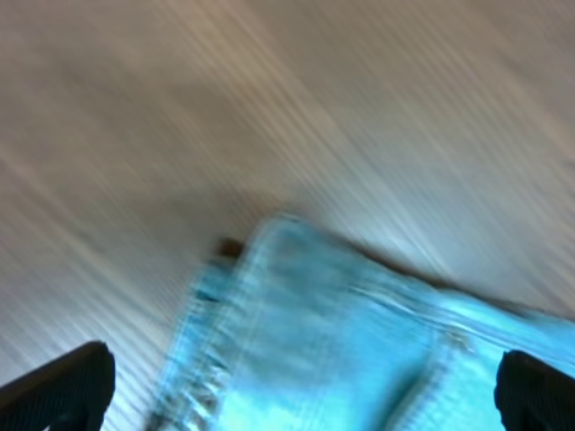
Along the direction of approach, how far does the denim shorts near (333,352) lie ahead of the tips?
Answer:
13.0 cm
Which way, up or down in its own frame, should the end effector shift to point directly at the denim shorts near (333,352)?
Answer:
down
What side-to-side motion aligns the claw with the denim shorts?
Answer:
1.7 cm to the right
